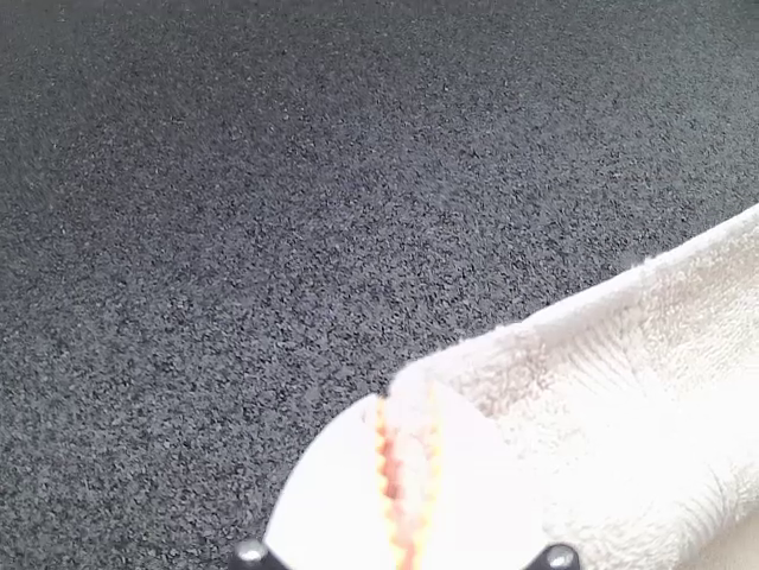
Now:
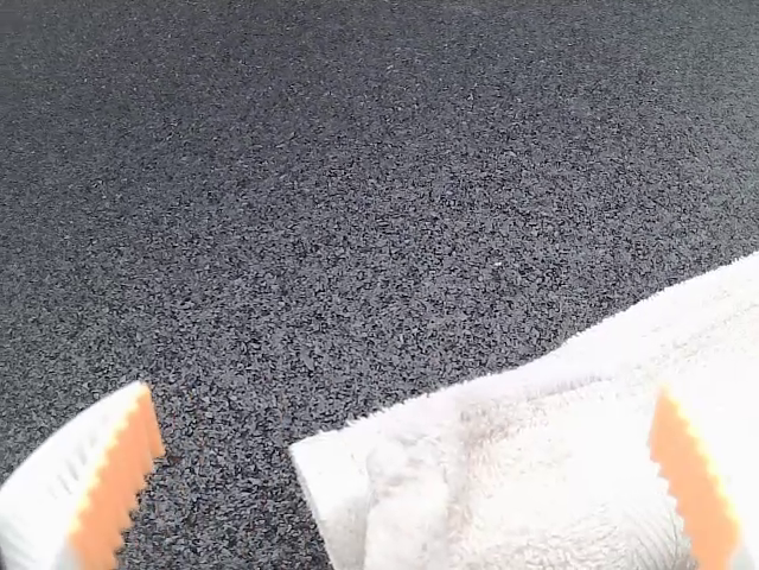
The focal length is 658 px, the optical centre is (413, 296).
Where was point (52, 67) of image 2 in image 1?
[19, 203]
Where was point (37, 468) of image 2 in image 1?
on the gripper
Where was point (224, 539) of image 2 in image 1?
out of view
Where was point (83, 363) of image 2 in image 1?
out of view
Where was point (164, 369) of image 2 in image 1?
out of view
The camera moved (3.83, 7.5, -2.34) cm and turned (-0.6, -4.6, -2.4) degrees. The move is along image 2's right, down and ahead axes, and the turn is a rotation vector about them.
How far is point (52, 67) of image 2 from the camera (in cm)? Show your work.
Same point in image 1: (19, 203)
Lens distortion: too large to triangulate
Depth by eye ≈ 29.1 cm
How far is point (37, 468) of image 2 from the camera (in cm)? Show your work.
Same point in image 1: it moves with the camera, so can't triangulate
Depth by eye ≈ 8.6 cm
